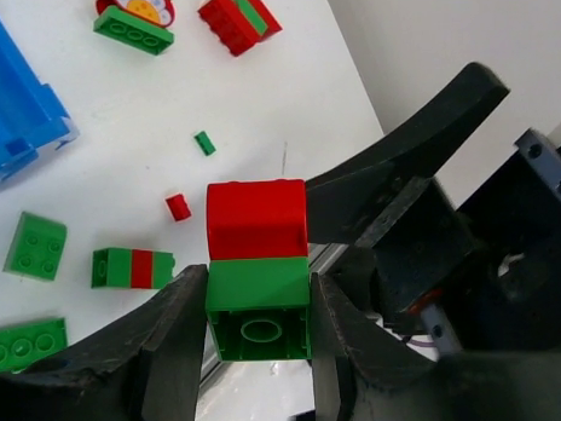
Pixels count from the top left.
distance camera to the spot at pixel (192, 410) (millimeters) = 119
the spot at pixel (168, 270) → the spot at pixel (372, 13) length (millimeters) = 517
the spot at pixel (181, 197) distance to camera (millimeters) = 447
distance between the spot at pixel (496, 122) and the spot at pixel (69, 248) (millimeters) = 587
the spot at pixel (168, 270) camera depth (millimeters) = 402
